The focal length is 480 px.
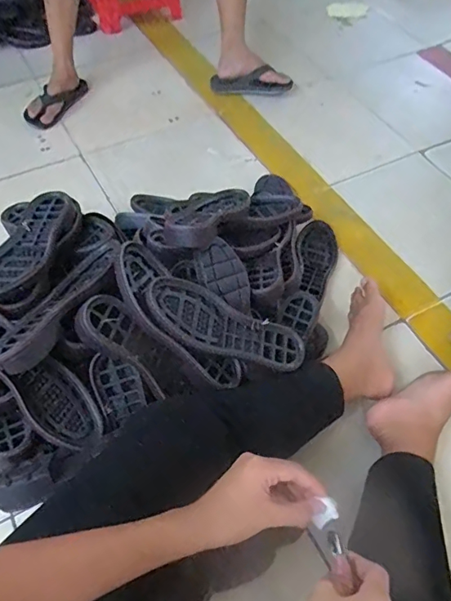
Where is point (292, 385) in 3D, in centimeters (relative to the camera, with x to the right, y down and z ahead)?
(10.5, 13.4, 75.0)

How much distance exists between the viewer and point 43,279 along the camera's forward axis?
2.407ft

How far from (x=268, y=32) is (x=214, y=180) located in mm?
660

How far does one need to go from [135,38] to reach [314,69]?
1.820 feet

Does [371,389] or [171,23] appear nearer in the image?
[371,389]

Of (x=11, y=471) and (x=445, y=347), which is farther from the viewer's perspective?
(x=445, y=347)

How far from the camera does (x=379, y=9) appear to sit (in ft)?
5.63

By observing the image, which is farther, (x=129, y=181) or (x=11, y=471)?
(x=129, y=181)

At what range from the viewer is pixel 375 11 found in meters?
1.70

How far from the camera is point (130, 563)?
1.334 feet

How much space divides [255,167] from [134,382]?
28.85 inches

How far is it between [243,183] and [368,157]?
0.34m

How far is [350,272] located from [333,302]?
3.79 inches

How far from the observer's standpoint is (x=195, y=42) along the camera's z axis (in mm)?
1519

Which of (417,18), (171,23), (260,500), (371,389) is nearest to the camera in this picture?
(260,500)

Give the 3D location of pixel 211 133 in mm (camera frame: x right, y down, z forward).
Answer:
(-38, -441, 1293)

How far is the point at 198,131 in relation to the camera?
4.259ft

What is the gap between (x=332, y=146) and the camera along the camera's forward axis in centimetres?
129.0

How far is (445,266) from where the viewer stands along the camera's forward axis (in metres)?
1.04

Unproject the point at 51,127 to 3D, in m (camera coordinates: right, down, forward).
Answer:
(-0.467, -0.460, 1.305)

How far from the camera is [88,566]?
0.39m

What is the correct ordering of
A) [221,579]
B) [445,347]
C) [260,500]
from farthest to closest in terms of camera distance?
1. [445,347]
2. [221,579]
3. [260,500]

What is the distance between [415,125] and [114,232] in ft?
3.06
